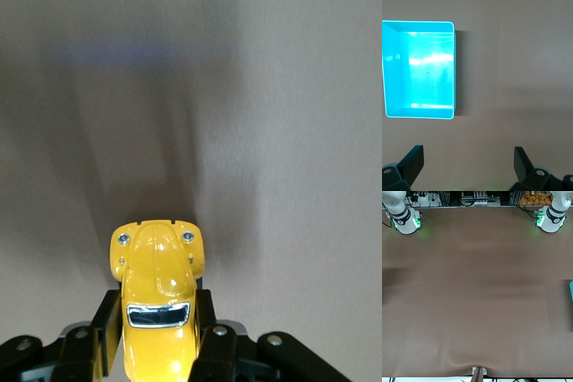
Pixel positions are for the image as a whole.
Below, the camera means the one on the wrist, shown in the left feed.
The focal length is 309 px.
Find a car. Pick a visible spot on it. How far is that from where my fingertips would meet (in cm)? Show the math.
Where the fingertips would meet: pixel (159, 304), depth ≈ 16.4 cm
Car: pixel (155, 294), depth ≈ 13.5 cm
Ahead = object depth - fingertip depth = 13.5 - 16.4 = -2.9 cm
Right of the fingertips ≈ 0.0 cm
Down from the fingertips ≈ -1.5 cm
Straight-line distance = √(ahead² + right² + down²) = √((-2.9)² + 0.0² + (-1.5)²) = 3.3 cm
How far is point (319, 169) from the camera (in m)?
0.150
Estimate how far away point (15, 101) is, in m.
0.144
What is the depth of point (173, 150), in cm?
15.1
